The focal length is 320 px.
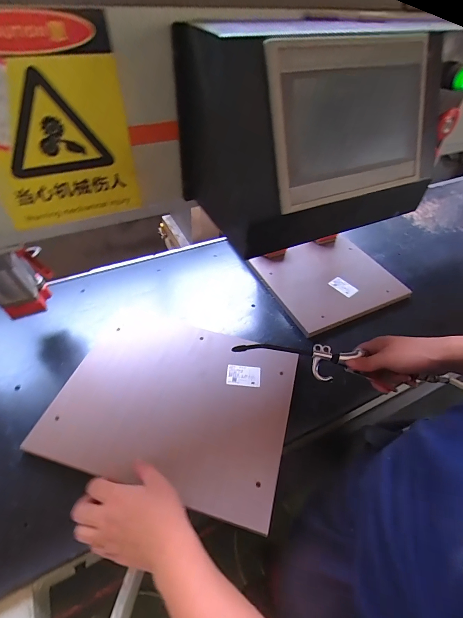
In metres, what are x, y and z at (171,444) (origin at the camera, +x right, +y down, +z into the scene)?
(-0.096, 0.214, 0.502)

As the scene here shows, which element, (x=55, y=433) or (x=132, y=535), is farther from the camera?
(x=55, y=433)

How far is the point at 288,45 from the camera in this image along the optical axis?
0.943 ft

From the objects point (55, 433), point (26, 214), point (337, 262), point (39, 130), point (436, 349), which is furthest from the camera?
point (337, 262)

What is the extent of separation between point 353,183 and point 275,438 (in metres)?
0.39

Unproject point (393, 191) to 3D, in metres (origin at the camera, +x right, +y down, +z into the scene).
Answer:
(0.201, -0.145, 0.393)

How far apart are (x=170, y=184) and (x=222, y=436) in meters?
0.39

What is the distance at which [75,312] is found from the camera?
70.1 centimetres

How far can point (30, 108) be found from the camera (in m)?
0.30

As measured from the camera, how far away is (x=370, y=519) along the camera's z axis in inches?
13.55

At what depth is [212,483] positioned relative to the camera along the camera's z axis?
45.9 cm

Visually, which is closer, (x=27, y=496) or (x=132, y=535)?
(x=132, y=535)

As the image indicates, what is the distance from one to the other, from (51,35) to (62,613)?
85.7 centimetres

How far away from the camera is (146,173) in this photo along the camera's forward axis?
15.60 inches

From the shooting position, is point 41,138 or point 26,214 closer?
point 41,138

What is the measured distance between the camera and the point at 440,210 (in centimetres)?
105.4

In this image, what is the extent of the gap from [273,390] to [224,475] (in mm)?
160

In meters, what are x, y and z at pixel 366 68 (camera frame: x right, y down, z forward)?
(0.140, -0.250, 0.330)

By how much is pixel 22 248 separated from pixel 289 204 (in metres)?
0.37

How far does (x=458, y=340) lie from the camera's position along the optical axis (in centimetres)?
41.6

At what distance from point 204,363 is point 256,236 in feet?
1.03

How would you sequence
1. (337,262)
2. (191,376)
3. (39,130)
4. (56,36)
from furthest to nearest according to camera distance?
1. (337,262)
2. (191,376)
3. (39,130)
4. (56,36)

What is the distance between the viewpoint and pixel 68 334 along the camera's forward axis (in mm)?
665
